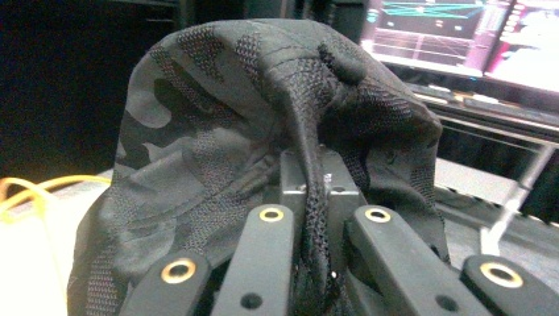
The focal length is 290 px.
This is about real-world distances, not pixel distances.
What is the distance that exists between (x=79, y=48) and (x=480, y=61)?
1.643 meters

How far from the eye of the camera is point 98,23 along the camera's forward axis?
3.563 ft

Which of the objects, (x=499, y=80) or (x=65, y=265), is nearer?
(x=65, y=265)

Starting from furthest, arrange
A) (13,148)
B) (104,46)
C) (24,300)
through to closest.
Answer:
(104,46) → (13,148) → (24,300)

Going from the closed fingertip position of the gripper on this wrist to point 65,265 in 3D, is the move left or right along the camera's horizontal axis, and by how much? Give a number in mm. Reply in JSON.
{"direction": "left", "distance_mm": 353}

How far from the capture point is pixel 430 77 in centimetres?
139.0

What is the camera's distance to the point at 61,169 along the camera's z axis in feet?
3.603

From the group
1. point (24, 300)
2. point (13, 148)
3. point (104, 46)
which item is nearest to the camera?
point (24, 300)

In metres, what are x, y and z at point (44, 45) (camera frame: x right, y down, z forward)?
(-0.769, -0.368, 0.932)

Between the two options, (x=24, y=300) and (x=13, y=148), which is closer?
(x=24, y=300)

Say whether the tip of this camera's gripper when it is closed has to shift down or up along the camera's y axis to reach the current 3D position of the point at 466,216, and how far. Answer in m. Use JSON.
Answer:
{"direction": "down", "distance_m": 0.355}

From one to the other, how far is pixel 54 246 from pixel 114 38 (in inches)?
38.43

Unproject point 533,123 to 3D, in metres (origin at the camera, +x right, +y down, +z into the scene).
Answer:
(0.885, -0.121, 0.990)

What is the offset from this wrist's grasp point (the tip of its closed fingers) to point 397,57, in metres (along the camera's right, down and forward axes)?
(0.584, -0.510, 1.317)

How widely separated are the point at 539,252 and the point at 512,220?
0.273 metres

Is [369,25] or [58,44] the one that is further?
[369,25]

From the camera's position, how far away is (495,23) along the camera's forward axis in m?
1.191

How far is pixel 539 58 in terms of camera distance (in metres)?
1.163

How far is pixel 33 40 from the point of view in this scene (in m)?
0.898

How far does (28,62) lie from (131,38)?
0.428 m

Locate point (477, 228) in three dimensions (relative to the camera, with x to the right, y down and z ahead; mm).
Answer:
(1151, 410, 1645)

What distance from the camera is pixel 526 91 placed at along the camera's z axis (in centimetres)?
122.3

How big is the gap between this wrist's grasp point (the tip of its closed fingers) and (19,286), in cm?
52.7

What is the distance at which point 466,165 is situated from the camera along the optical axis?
177.8 cm

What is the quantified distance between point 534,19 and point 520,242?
3.926ft

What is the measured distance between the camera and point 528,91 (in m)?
1.219

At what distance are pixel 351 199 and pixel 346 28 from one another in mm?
2005
